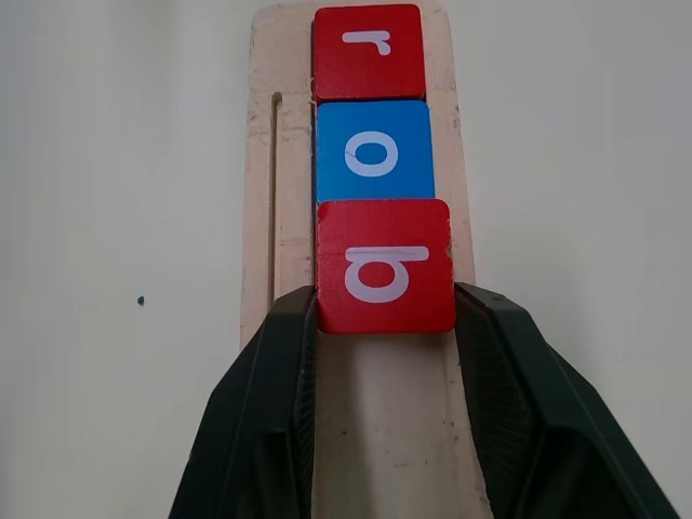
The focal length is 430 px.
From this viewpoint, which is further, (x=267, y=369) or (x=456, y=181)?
(x=456, y=181)

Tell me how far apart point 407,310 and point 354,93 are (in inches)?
2.33

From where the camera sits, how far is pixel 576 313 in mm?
134

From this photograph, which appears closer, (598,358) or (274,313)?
(274,313)

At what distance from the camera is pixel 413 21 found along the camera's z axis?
0.381ft

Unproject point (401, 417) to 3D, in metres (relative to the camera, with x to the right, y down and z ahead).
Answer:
(0.014, 0.038, 0.101)

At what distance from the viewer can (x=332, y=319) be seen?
93mm

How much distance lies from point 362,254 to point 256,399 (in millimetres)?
41

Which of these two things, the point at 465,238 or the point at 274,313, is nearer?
the point at 274,313

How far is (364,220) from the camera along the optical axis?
0.096m

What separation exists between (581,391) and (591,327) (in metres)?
0.081

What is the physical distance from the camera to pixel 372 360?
0.104m

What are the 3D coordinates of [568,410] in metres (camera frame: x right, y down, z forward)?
(0.033, 0.022, 0.061)

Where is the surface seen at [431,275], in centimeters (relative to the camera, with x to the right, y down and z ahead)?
(2.0, 0.3, 9.3)

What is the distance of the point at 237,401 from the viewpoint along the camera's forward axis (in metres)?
0.064

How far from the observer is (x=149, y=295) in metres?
0.139

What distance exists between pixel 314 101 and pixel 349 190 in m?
0.028

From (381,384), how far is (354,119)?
0.217ft

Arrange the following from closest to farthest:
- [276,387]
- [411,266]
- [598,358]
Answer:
[276,387], [411,266], [598,358]

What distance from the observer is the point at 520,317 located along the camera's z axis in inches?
3.04

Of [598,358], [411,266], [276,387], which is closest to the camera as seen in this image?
[276,387]

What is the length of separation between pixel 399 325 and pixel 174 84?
131mm

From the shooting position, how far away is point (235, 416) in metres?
0.062
